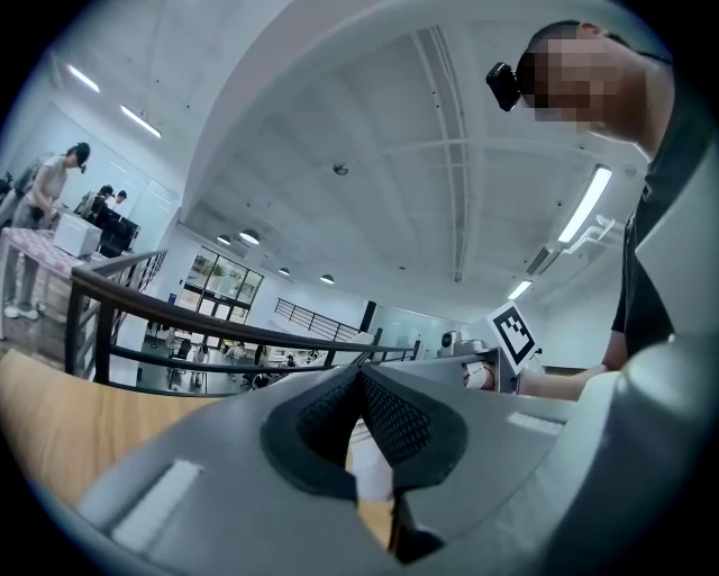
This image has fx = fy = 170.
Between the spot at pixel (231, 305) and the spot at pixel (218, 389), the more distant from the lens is the spot at pixel (231, 305).
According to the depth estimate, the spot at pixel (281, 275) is 22.2 ft from the camera.
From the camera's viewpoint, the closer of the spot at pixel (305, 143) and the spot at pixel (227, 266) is the spot at pixel (305, 143).
